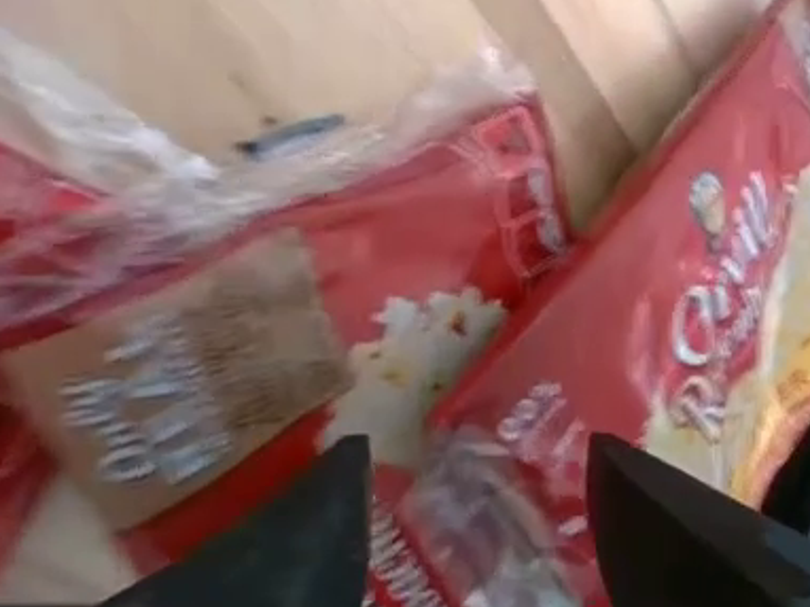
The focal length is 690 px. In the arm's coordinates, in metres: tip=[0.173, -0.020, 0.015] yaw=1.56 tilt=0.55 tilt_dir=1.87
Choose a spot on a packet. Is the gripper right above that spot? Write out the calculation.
Packet: pixel (668, 349)
Where the gripper would land: (460, 443)
Error right in the picture ≈ 0.050 m
Error up in the picture ≈ 0.011 m
Picture right, in the arm's axes = (cos(yaw), sin(yaw)) = (cos(1.56), sin(1.56)) = (0.011, 1.000)
Picture up, in the arm's axes = (-sin(yaw), cos(yaw)) = (-1.000, 0.011)
Move = error right × picture right + error up × picture up = 0.050 × (0.011, 1.000) + 0.011 × (-1.000, 0.011) = (-0.010, 0.050) m
Target = tip + move = (0.173, -0.020) + (-0.010, 0.050) = (0.163, 0.030) m
Distance to move = √((-0.010)² + 0.050²) = 0.051 m
Lined up (within 0.02 m)? 0.051 ≥ 0.02, so no
